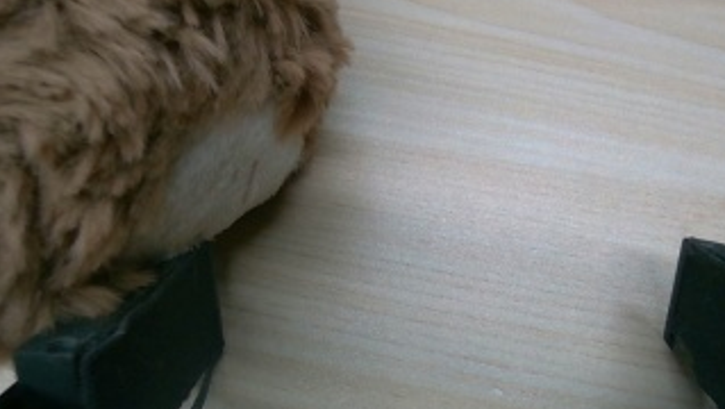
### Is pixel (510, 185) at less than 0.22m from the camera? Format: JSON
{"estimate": true}

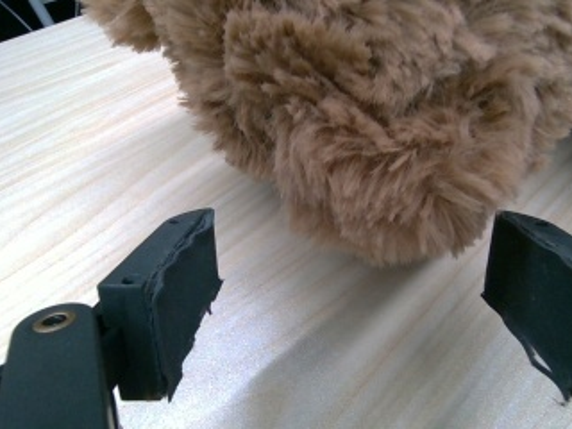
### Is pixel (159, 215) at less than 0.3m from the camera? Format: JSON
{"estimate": true}

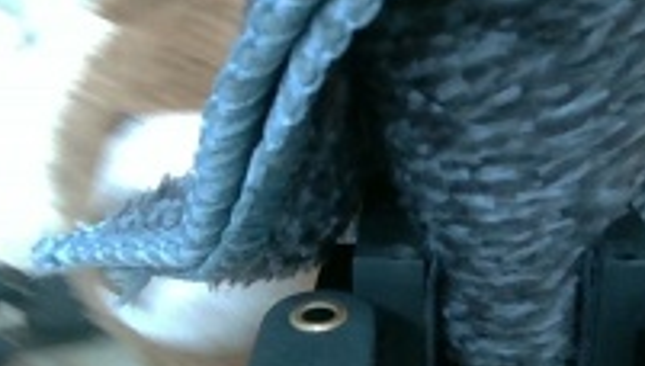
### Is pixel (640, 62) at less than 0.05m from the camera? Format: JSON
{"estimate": false}

